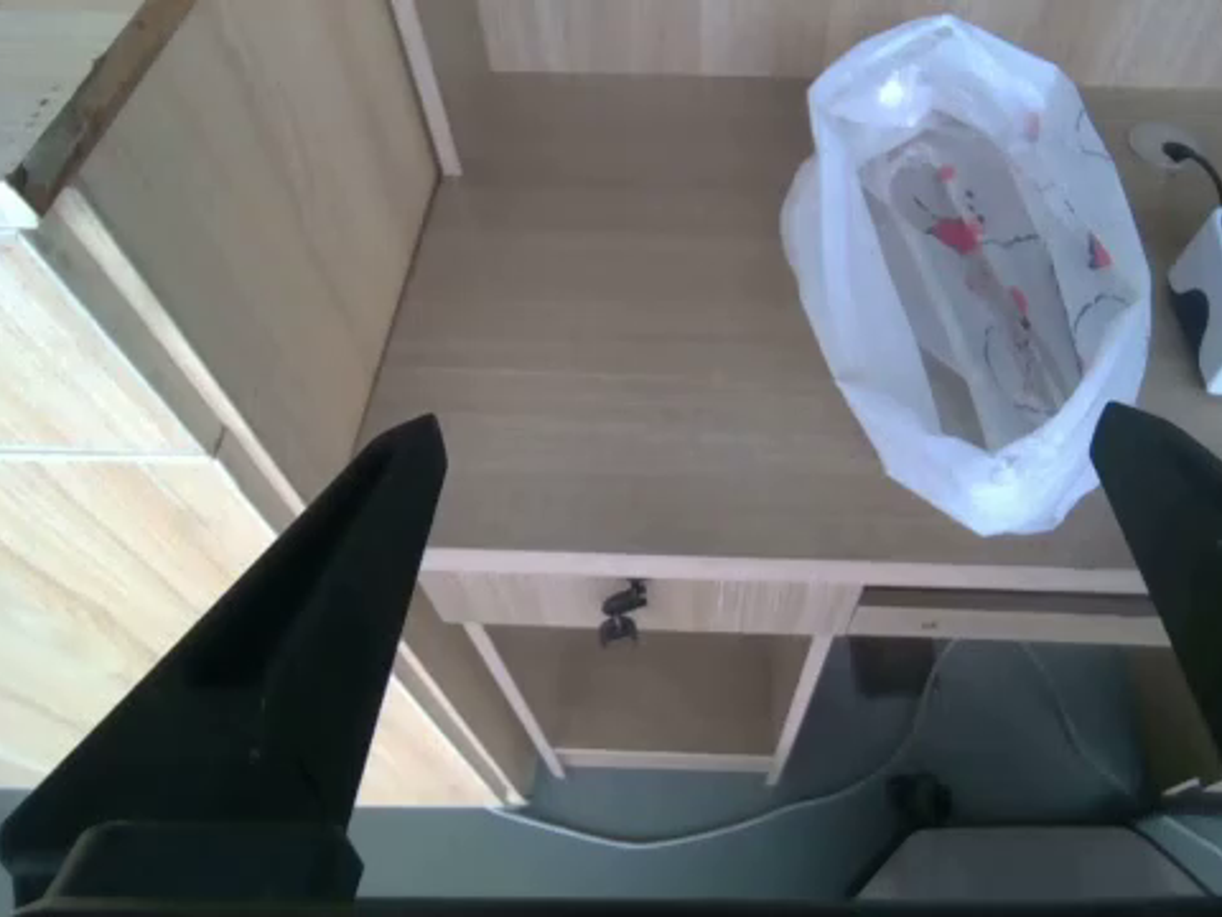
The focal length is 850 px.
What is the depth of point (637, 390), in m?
0.55
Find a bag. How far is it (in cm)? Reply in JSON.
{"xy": [961, 240], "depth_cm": 60.1}
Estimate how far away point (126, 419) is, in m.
0.36
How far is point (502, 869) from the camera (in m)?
1.04
